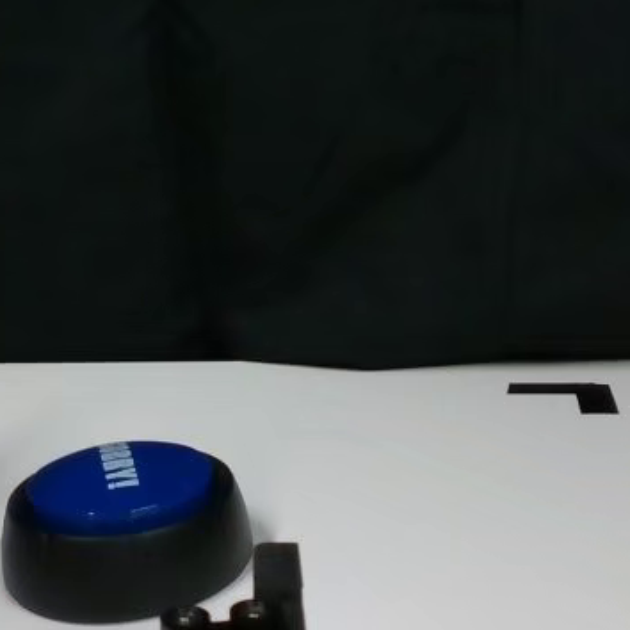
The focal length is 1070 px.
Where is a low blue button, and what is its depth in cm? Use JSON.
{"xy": [120, 488], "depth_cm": 35.4}
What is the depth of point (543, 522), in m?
0.392
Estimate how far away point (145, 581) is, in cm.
34.2
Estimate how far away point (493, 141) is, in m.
0.514
